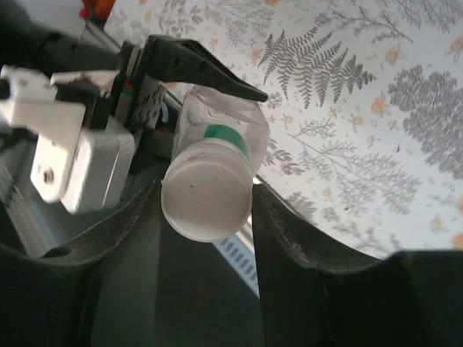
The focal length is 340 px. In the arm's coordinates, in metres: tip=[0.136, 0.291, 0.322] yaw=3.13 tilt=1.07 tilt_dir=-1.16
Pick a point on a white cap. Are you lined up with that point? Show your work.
White cap: at (205, 195)
Spot straight below the gripper: (208, 188)
Offset right in the image ≈ 0.005 m
Offset up in the image ≈ -0.002 m
Image right, in the arm's axes = (cos(yaw), sin(yaw)) = (cos(3.13), sin(3.13)) = (-1.000, 0.012)
Image up, in the arm's axes = (-sin(yaw), cos(yaw)) = (-0.012, -1.000)
Move = offset right × image right + offset up × image up = 0.005 × (-1.000, 0.012) + (-0.002) × (-0.012, -1.000) = (-0.005, 0.002) m
Target = tip + move = (0.136, 0.291) + (-0.005, 0.002) = (0.131, 0.293) m
Distance to move = √((-0.005)² + 0.002²) = 0.005 m
Lined up (within 0.02 m)? 0.005 < 0.02, so yes
